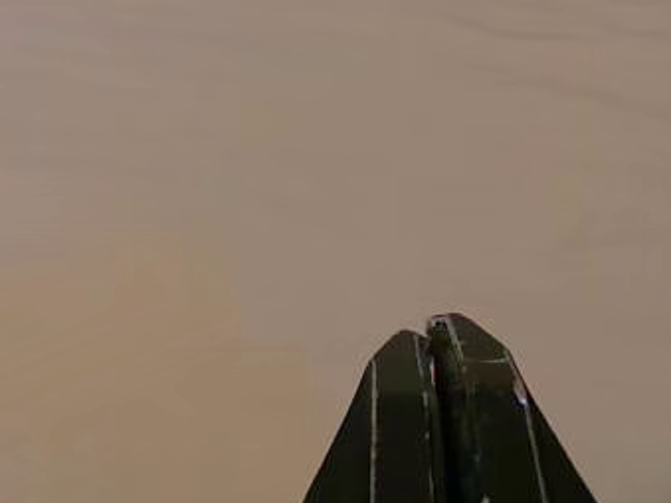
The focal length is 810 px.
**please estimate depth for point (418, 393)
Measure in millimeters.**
Depth: 84 mm.

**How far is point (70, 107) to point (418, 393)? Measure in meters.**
It's about 0.279 m.

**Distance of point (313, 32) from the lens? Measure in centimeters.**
Point (313, 32) sits about 36.7 cm away.

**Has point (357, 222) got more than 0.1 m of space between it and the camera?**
Yes.

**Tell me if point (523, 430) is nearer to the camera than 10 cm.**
Yes.

